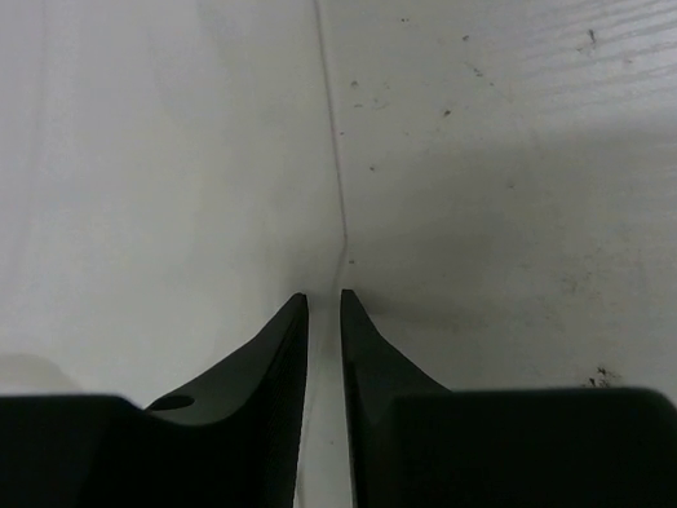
The photo places point (653, 244) at a depth of 11.0 cm.
The depth of point (228, 291) minus the depth of point (454, 476) comes out to 14.5 cm.
The z-distance from the camera to point (486, 321) is 13.3 cm.
Point (41, 275) sits 23.0 cm from the camera.
Comparing point (70, 235) with point (209, 8), the nearer to the camera is point (209, 8).
